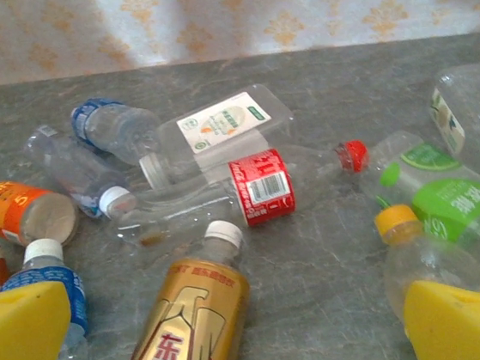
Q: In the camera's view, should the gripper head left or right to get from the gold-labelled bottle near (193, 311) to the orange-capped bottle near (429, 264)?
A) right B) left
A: A)
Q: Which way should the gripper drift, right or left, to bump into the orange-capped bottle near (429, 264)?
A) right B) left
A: A)
